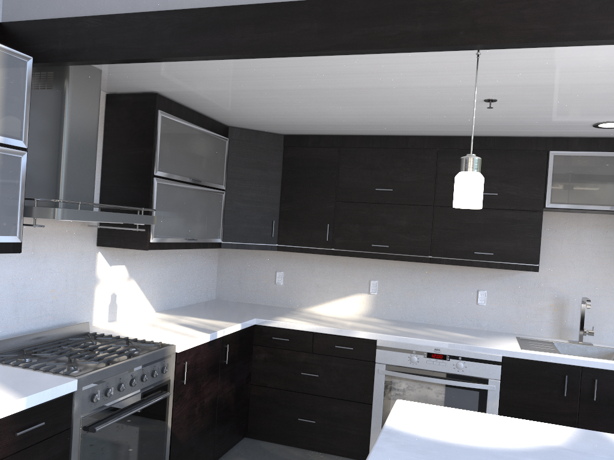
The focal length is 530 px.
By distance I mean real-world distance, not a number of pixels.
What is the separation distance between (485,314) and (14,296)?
122 inches

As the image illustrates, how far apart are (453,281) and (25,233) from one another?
2.91m

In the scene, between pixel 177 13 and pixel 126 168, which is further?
pixel 126 168

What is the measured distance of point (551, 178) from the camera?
11.6 feet

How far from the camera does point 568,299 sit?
3817mm

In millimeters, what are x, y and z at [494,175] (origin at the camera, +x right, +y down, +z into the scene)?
(1291, -435, 3663)

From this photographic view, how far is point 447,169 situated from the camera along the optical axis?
12.3 feet

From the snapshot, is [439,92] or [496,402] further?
[496,402]

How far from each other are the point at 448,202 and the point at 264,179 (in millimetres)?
1379

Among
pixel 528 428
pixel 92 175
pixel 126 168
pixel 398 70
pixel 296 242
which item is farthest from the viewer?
pixel 296 242

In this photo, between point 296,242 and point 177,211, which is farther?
point 296,242

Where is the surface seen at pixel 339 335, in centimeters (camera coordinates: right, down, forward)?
(22, 67, 366)

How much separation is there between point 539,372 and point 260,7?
104 inches

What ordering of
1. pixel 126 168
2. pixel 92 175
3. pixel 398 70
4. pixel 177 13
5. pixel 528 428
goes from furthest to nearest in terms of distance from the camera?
1. pixel 126 168
2. pixel 92 175
3. pixel 398 70
4. pixel 177 13
5. pixel 528 428

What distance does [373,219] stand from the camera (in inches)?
154

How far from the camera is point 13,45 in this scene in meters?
2.38

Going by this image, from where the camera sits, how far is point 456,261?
3741 millimetres

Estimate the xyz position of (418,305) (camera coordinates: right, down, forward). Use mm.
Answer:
(867, 527, 4144)

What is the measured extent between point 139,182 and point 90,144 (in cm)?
47

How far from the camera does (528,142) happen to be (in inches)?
142

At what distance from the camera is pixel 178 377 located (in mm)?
2888

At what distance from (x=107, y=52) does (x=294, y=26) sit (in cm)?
83

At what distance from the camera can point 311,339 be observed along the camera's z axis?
12.2 feet
